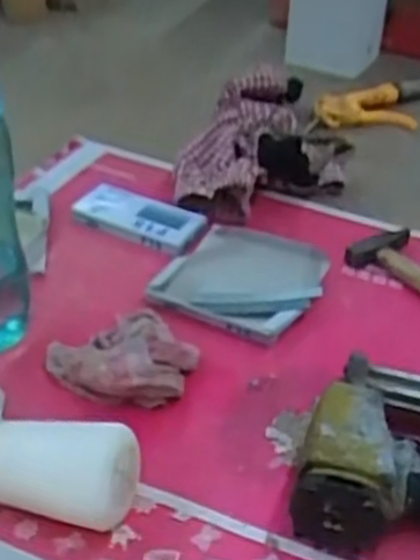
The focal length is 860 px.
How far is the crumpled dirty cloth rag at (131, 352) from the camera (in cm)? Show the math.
Edges: (67, 388), (189, 343)
Real size ≈ 10.0 cm
Size in pixels = √((189 − 67)² + (388 − 343)²) = 130 px
Distance = focal length × real size ÷ size in pixels = 860 × 10.0 ÷ 130 = 66.2 cm
